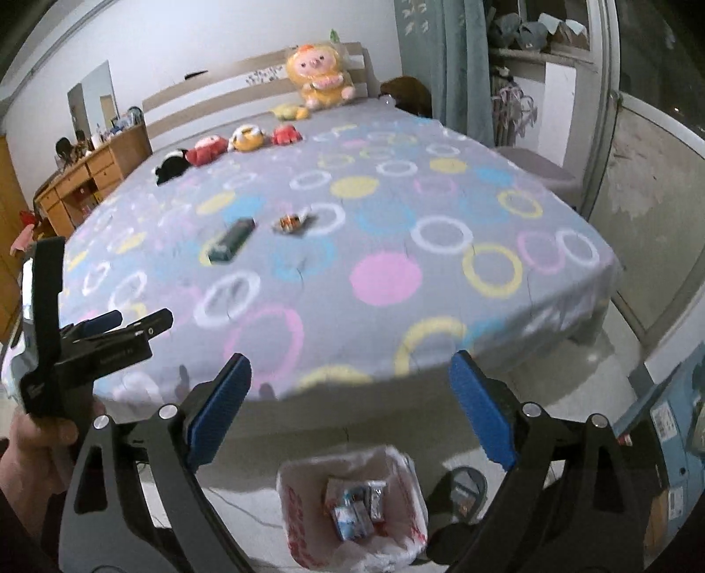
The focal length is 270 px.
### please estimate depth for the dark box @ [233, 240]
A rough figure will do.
Looks like 0.45 metres.

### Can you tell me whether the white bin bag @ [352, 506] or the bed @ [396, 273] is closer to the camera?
The nearer one is the bed.

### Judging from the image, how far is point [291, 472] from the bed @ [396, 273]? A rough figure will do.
I'd say 0.39 metres.

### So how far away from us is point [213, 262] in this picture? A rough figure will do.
It's 0.43 metres away.

